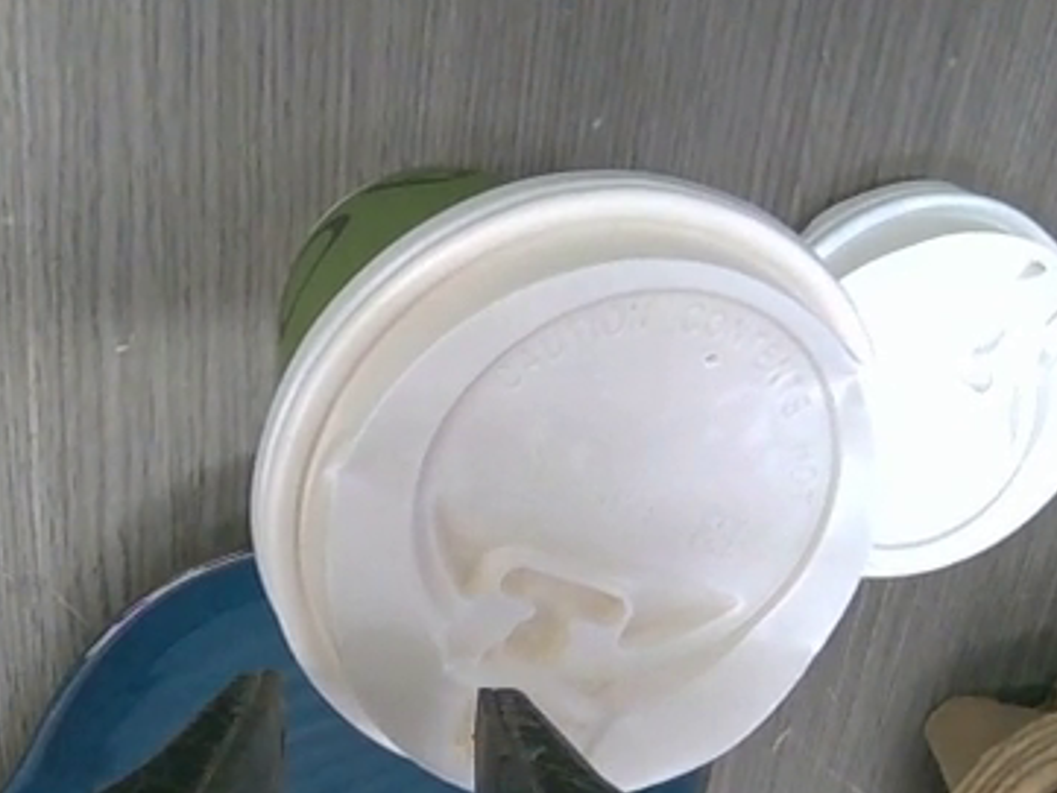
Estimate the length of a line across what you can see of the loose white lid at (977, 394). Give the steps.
Physical size ≈ 8.5 cm
Opposite edges: (937, 182), (1005, 536)
Size in the image = √((1005 − 937)² + (536 − 182)²) = 360 px
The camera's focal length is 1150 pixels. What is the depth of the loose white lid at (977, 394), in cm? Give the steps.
Depth = focal length × physical size ÷ size in the image = 1150 × 8.5 ÷ 360 = 27.2 cm
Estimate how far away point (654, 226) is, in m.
0.138
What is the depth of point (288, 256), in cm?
24.2
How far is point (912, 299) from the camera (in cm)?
24.4
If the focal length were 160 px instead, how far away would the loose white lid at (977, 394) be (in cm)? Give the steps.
Depth = focal length × physical size ÷ size in the image = 160 × 8.5 ÷ 360 = 3.8 cm
